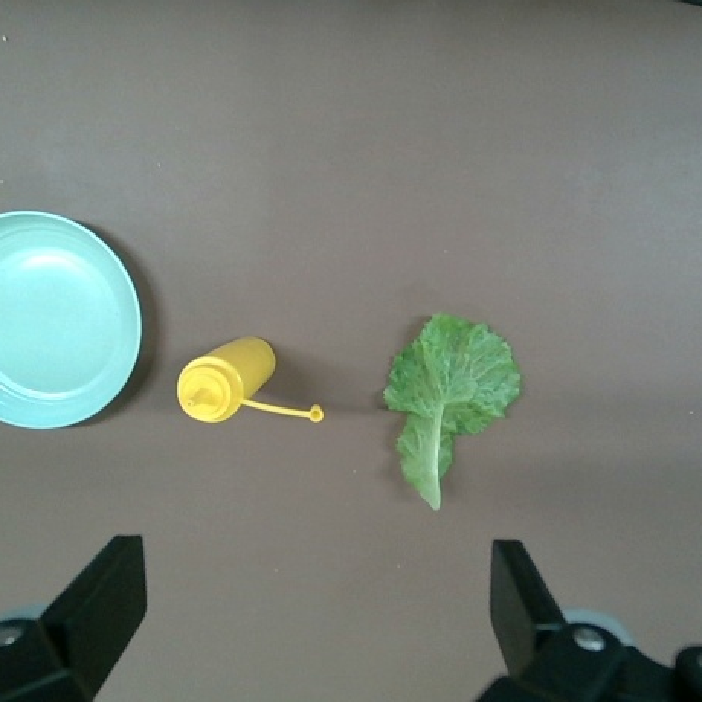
1. Is the horizontal gap from the yellow squeeze bottle located at (225, 380) to the left edge bigger than half the image width?
no
2. Suppose a coordinate system puts the lettuce leaf at a lower x than the yellow squeeze bottle located at (225, 380). Toward which image side, right or left, does x increase?
left
